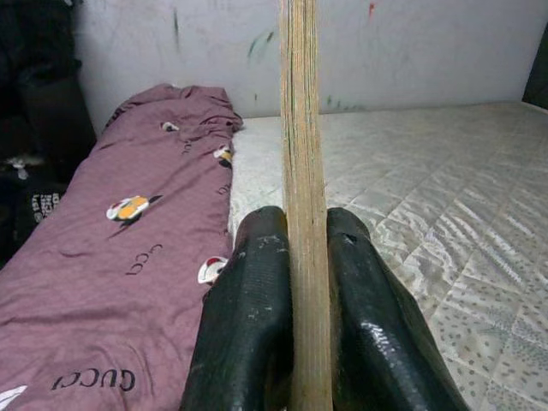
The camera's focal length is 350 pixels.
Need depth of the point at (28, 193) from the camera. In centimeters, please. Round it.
107 centimeters

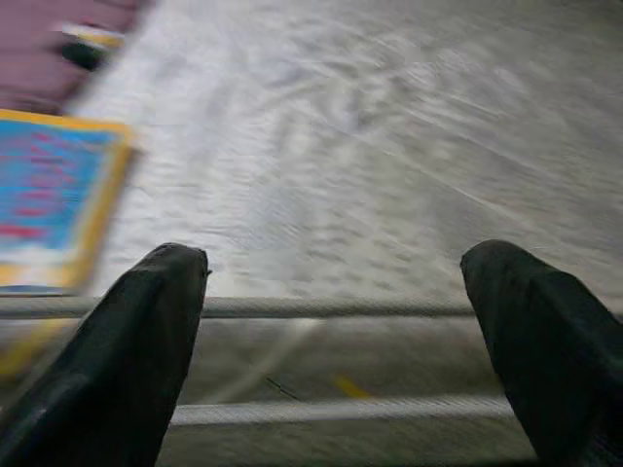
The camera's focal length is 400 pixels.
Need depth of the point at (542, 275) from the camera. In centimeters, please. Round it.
7 centimeters

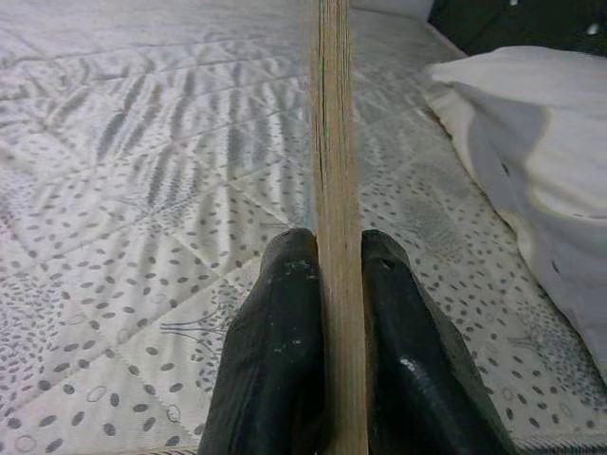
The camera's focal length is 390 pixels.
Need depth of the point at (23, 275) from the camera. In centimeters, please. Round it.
29 centimeters

